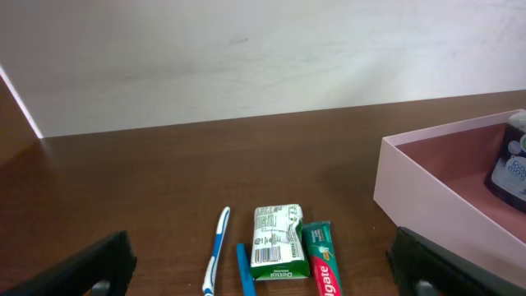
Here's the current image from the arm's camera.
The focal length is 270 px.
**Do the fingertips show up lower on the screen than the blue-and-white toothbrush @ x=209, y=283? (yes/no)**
No

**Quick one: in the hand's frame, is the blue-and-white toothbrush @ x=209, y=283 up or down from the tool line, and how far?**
15.7 centimeters down

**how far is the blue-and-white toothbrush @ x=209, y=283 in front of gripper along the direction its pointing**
10.2 centimeters

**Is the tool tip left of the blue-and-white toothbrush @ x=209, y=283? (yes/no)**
No

